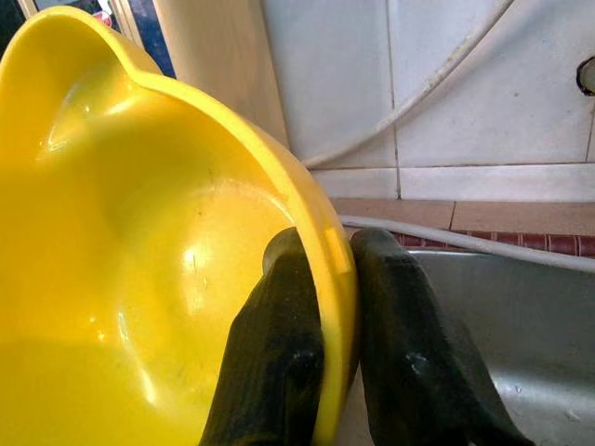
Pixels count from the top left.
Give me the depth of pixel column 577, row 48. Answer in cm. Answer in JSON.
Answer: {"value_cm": 28.9}
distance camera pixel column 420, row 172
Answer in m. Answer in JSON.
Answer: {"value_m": 0.382}
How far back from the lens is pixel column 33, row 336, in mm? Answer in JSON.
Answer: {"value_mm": 154}
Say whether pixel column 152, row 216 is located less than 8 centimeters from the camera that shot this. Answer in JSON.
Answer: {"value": false}
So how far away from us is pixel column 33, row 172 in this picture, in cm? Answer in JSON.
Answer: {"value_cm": 14.7}
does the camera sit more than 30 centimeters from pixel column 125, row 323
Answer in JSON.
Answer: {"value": false}
